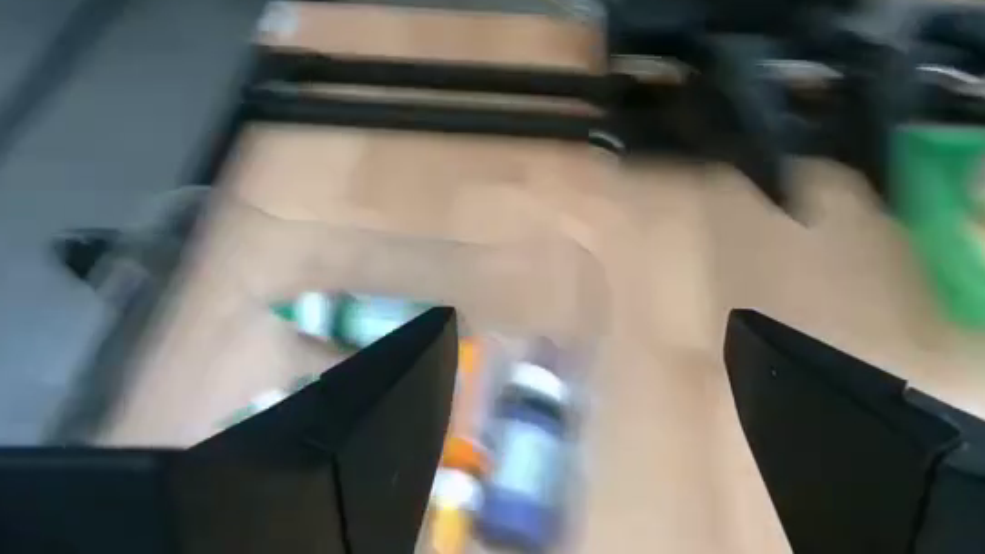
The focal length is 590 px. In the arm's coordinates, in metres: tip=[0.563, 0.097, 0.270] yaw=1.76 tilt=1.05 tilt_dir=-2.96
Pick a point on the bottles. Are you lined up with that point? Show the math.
Bottles: pixel (529, 429)
Where the gripper would land, going straight down: below the image
Offset right in the image ≈ -0.013 m
Offset up in the image ≈ 0.073 m
Image right, in the arm's axes = (cos(yaw), sin(yaw)) = (cos(1.76), sin(1.76)) = (-0.188, 0.982)
Image up, in the arm's axes = (-sin(yaw), cos(yaw)) = (-0.982, -0.188)
Move = offset right * image right + offset up * image up = -0.013 * (-0.188, 0.982) + 0.073 * (-0.982, -0.188) = (-0.069, -0.026) m
Target = tip + move = (0.563, 0.097) + (-0.069, -0.026) = (0.494, 0.071) m
Distance to move = sqrt((-0.069)^2 + (-0.026)^2) = 0.074 m
Lined up (within 0.02 m)? 0.074 >= 0.02, so no
